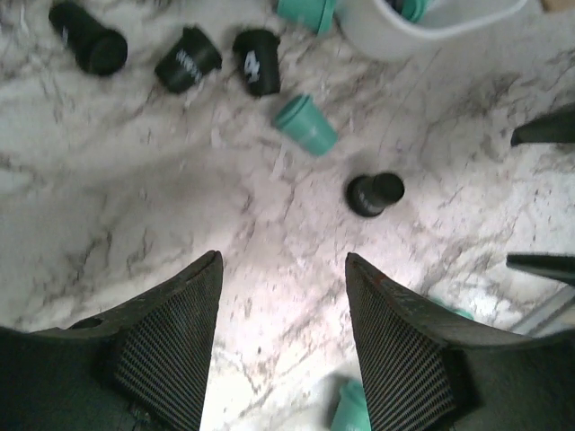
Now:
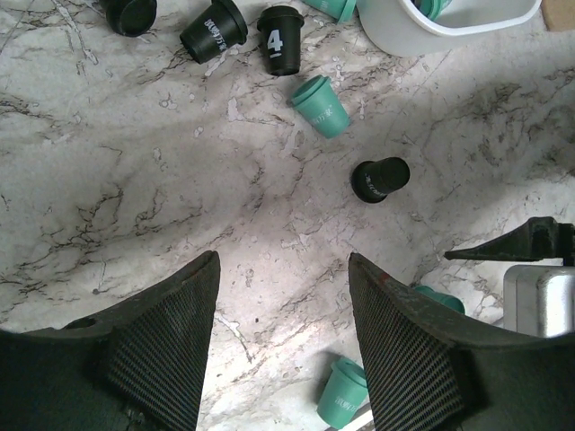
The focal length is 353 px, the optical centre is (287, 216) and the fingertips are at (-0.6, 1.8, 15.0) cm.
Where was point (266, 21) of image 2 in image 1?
[240, 46]
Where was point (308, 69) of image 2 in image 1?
[291, 86]
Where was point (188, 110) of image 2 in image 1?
[170, 144]
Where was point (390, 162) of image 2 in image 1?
[381, 178]
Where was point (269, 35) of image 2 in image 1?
[246, 59]
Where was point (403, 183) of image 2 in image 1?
[399, 196]
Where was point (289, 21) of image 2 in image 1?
[264, 42]
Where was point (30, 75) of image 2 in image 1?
[9, 129]
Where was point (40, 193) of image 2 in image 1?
[30, 245]
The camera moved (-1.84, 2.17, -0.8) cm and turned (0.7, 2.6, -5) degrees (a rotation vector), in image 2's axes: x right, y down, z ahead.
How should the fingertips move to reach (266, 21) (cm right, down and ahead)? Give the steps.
In image 1: (240, 46)
Lens distortion: small
Corrected for the turn = (240, 46) rotated by (-0.7, -2.6, 5) degrees = (239, 46)
Shift in x = 239 − 266 = -27 px
Pixels from centre = 239 − 287 = -48 px
Depth = (focal length × move right − pixels from centre × move ahead) ÷ shift = (353 × (-1.84) − (-48) × (-0.8)) ÷ (-27) = (-649.52 − 38.4) ÷ (-27) = -687.92 ÷ (-27) = 25.5 cm
Right of the camera = (x − centre x) × depth ÷ focal length = (266 − 287) × 25.5 ÷ 353 = -1.5 cm
Down from the camera = (y − centre y) × depth ÷ focal length = (21 − 216) × 25.5 ÷ 353 = -14.1 cm
Offset = (right, down, depth) − fingertips = (-1.5, -14.1, 25.5) − (-0.6, 1.8, 15.0) = (-0.9, -15.9, 10.5) cm
Between the fingers? no
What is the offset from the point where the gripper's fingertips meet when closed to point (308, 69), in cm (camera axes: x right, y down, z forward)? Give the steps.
In image 1: (291, 86)
Lens distortion: small
Corrected for the turn = (291, 86) rotated by (-0.7, -2.6, 5) degrees = (286, 91)
Shift in x = 286 − 308 = -22 px
Pixels from centre = 286 − 287 = -1 px
Depth = (focal length × move right − pixels from centre × move ahead) ÷ shift = (353 × (-1.84) − (-1) × (-0.8)) ÷ (-22) = (-649.52 − 0.8) ÷ (-22) = -650.32 ÷ (-22) = 29.6 cm
Right of the camera = (x − centre x) × depth ÷ focal length = (308 − 287) × 29.6 ÷ 353 = 1.8 cm
Down from the camera = (y − centre y) × depth ÷ focal length = (69 − 216) × 29.6 ÷ 353 = -12.3 cm
Offset = (right, down, depth) − fingertips = (1.8, -12.3, 29.6) − (-0.6, 1.8, 15.0) = (2.4, -14.1, 14.6) cm
Between the fingers? no
